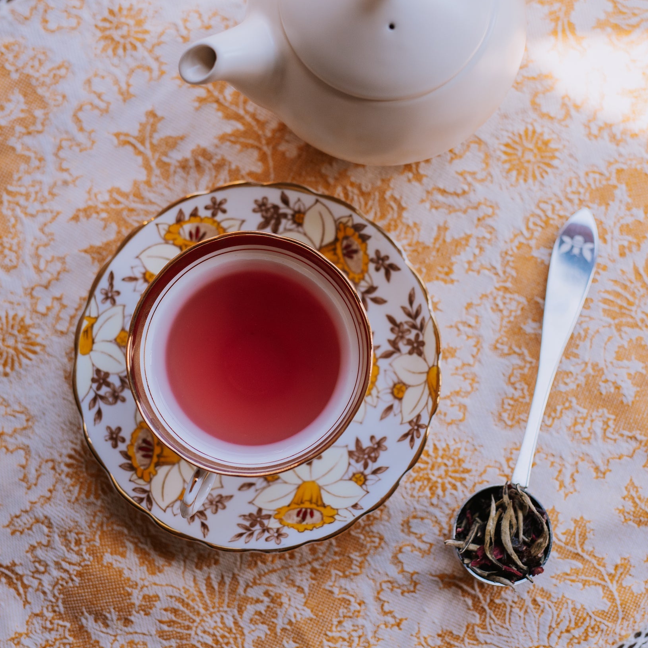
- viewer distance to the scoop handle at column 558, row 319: 0.350 meters
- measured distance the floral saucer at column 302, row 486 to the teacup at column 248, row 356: 0.056 meters
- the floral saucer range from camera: 0.337 meters
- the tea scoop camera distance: 0.338 meters
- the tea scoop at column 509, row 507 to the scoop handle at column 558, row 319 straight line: 0.075 meters
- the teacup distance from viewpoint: 0.322 meters
